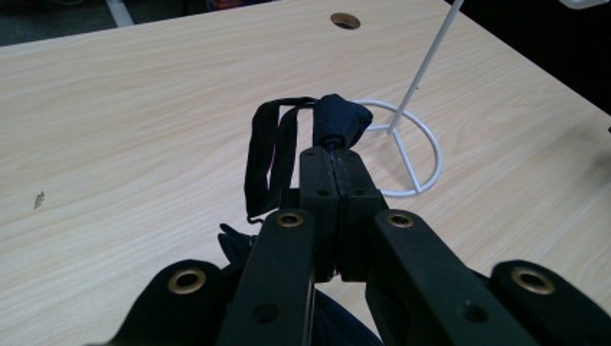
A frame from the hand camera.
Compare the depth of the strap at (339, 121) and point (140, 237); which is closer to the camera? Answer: The strap at (339, 121)
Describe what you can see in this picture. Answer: A black gripper is closed near a dark folded fabric item with a strap, which looks like a compact umbrella, on a light wood-grain table beside a white stand with a round base.
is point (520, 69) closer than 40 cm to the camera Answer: No
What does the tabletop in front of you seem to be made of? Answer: Wood or wood-effect laminate
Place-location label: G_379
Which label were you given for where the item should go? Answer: G_379
